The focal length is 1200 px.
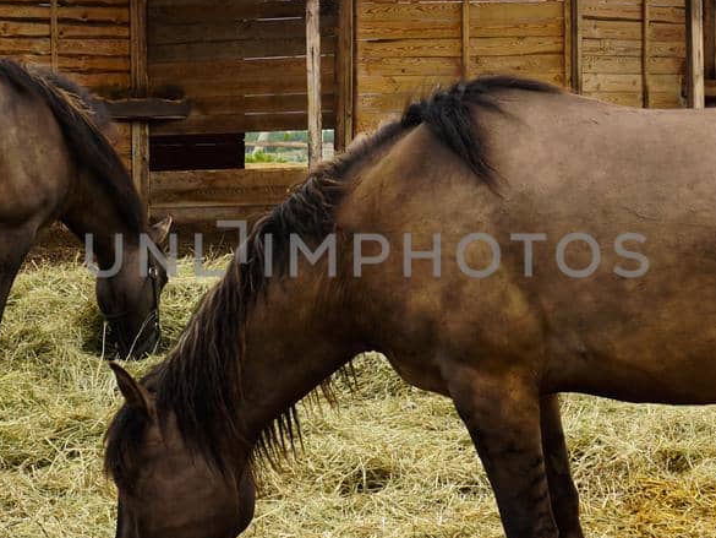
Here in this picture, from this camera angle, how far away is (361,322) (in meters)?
3.31

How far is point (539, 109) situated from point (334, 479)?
7.27 ft

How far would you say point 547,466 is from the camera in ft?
11.6

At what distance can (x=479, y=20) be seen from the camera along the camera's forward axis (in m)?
11.0

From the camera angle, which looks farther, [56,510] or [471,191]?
[56,510]

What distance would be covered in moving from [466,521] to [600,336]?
66.0 inches

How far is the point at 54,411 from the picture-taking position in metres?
5.78

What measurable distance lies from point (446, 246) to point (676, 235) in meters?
0.58

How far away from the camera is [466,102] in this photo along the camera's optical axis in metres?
3.28

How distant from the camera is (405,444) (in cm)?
549

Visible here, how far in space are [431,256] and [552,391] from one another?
19.7 inches

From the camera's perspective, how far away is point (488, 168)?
3.12 metres

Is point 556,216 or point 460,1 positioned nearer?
point 556,216

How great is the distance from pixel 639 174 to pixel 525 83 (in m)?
0.51

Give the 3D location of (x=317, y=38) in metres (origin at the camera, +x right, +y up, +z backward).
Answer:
(-0.36, 2.06, -10.70)

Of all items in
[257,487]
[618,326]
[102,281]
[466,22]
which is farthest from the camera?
[466,22]

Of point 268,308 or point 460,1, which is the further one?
point 460,1

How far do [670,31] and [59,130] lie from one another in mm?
6990

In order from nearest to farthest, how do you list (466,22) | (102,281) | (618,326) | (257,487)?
(618,326)
(257,487)
(102,281)
(466,22)

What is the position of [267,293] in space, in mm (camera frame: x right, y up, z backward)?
(-255, -68, -3389)

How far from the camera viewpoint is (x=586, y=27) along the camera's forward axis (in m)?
11.2

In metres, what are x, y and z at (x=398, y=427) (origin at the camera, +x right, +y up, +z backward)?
(0.20, -0.76, -5.81)

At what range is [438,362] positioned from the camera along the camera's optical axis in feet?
10.3
